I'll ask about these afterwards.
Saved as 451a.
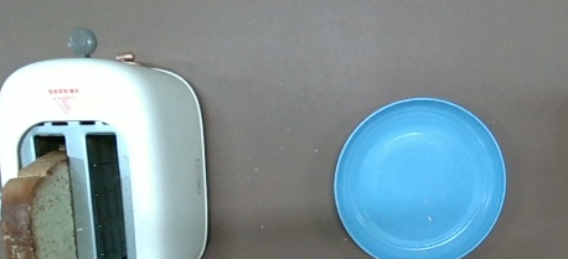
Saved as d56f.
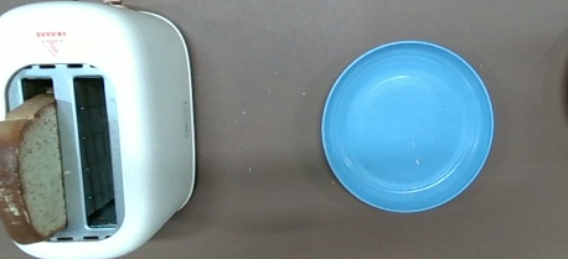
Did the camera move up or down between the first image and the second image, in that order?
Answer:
down
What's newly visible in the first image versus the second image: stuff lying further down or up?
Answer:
up
